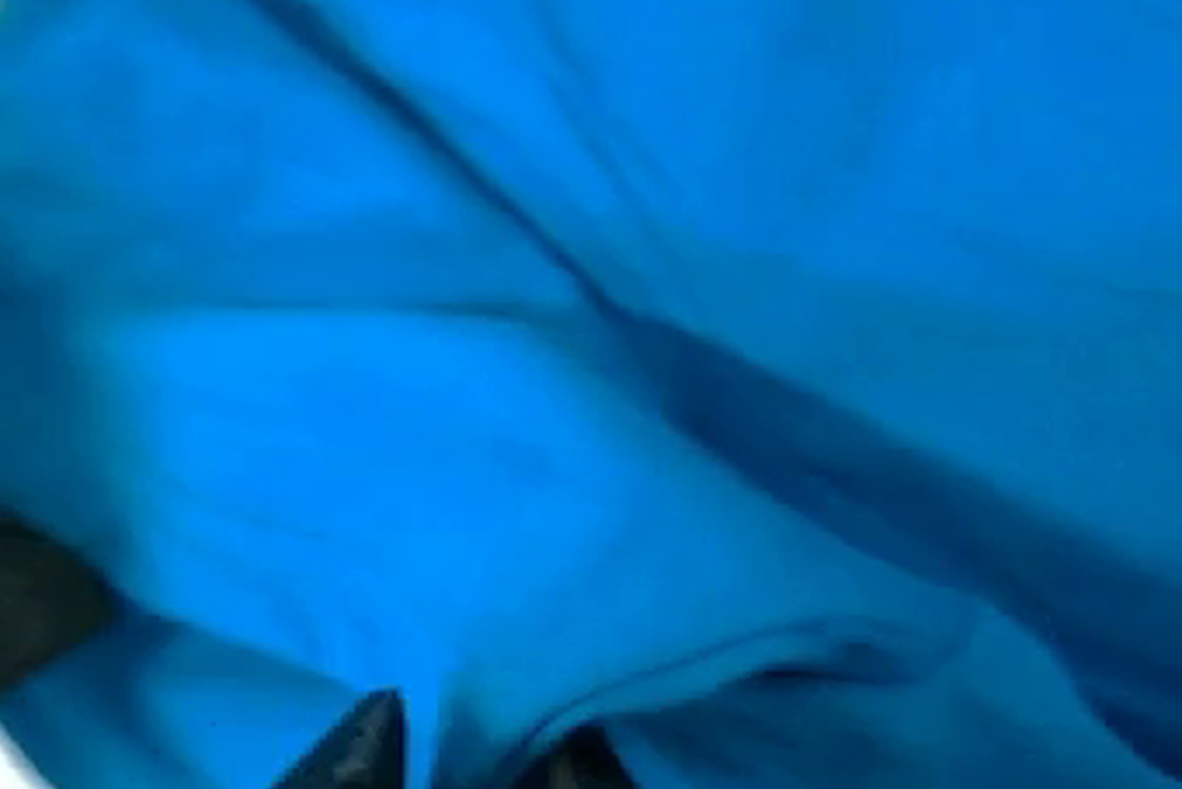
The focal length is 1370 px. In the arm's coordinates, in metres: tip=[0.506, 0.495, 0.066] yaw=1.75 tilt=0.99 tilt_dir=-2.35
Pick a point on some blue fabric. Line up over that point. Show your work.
Blue fabric: pixel (877, 265)
Spot straight below the gripper: (514, 713)
Offset right in the image: about 0.031 m
Offset up in the image: about 0.049 m
Image right, in the arm's axes = (cos(yaw), sin(yaw)) = (cos(1.75), sin(1.75)) = (-0.178, 0.984)
Image up, in the arm's axes = (-sin(yaw), cos(yaw)) = (-0.984, -0.178)
Move = offset right * image right + offset up * image up = 0.031 * (-0.178, 0.984) + 0.049 * (-0.984, -0.178) = (-0.054, 0.022) m
New position = tip + move = (0.506, 0.495) + (-0.054, 0.022) = (0.452, 0.517) m
Length of the move = sqrt((-0.054)^2 + 0.022^2) = 0.058 m
Lined up already (within 0.02 m)? 0.058 >= 0.02, so no
